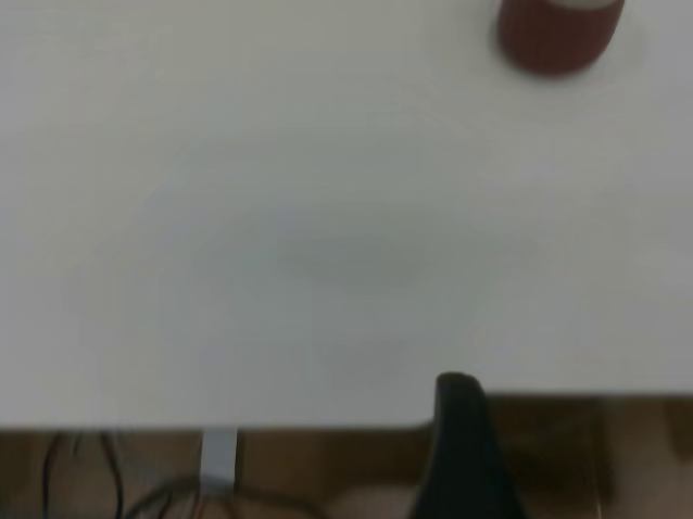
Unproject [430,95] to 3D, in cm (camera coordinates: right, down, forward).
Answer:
(6.8, -13.4, 54.1)

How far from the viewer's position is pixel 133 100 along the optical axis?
53.6 centimetres

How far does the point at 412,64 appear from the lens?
21.72 inches

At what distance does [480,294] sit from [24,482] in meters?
1.03

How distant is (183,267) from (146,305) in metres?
0.04

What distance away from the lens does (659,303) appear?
0.48 meters

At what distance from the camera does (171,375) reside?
1.506 ft

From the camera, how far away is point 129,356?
46.3 centimetres

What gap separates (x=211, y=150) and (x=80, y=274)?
0.438ft

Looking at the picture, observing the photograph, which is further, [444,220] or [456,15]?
[456,15]

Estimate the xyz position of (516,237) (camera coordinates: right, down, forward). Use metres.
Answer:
(0.127, -0.017, 0.497)

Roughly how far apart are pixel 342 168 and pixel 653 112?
254 millimetres

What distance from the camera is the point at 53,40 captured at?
0.56 meters

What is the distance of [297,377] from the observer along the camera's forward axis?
459mm

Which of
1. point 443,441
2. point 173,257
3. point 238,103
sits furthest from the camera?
point 238,103

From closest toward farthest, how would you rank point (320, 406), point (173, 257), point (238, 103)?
point (320, 406) → point (173, 257) → point (238, 103)

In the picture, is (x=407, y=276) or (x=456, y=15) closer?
(x=407, y=276)

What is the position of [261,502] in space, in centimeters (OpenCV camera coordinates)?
(-13.2, 37.6, 103.1)

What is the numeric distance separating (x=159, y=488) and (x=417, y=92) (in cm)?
86.6

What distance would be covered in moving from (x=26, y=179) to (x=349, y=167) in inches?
9.60

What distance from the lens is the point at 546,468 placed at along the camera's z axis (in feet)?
3.55

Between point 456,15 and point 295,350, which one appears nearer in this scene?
point 295,350

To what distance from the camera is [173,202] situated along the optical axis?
1.655 feet
